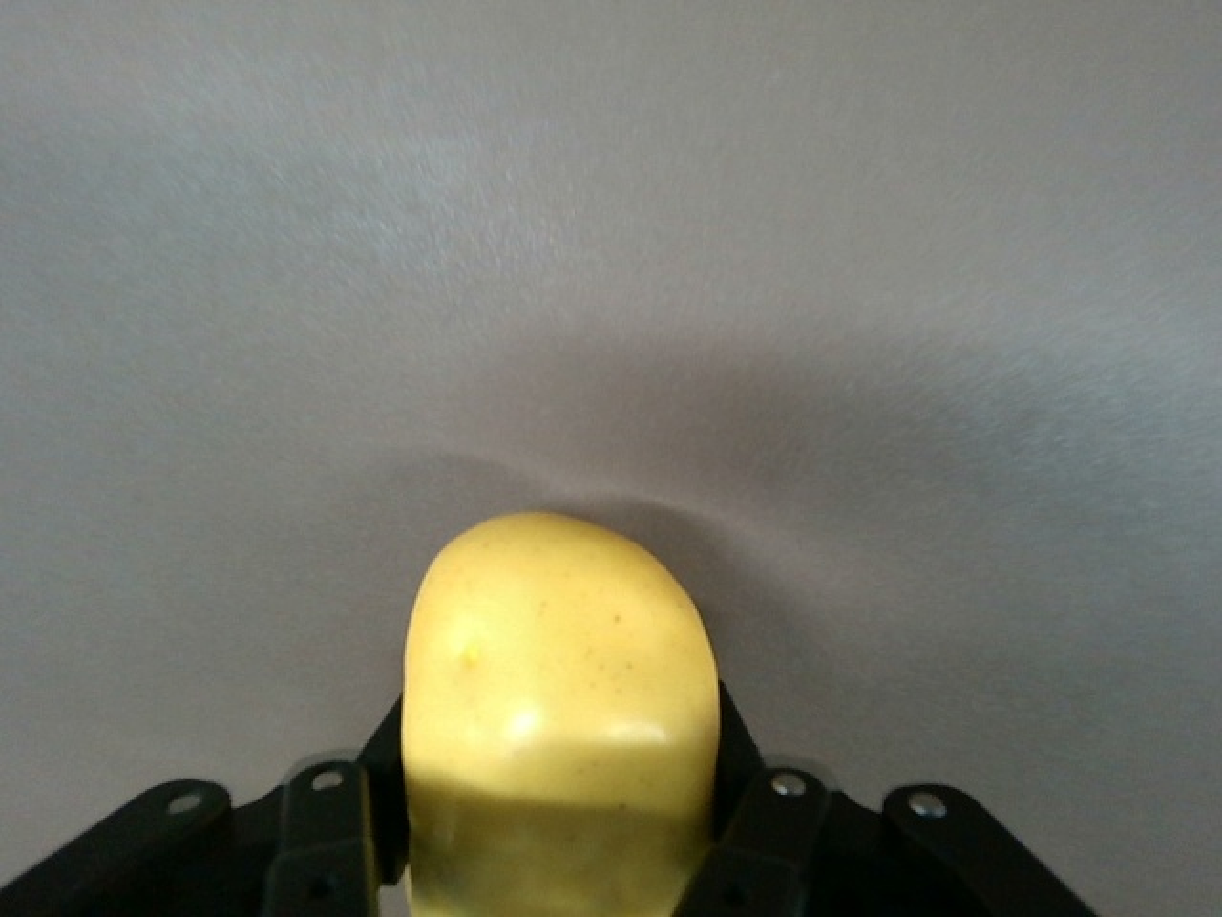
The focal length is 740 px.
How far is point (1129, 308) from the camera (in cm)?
14.0
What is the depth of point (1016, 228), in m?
0.140
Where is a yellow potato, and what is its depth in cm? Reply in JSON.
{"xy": [562, 673], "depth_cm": 10.9}
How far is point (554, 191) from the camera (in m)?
0.147
